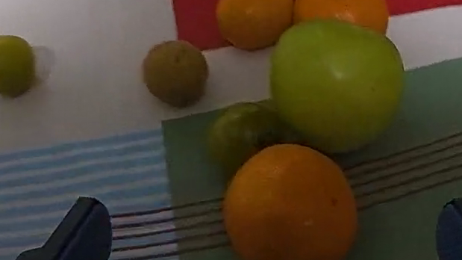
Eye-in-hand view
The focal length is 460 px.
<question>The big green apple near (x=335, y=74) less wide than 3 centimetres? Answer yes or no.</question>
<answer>No</answer>
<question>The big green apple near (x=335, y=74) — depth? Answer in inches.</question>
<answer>Approximately 6 inches.</answer>
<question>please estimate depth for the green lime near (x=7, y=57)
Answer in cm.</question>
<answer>About 19 centimetres.</answer>
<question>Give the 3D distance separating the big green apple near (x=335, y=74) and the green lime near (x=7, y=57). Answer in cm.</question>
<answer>That's roughly 15 centimetres.</answer>
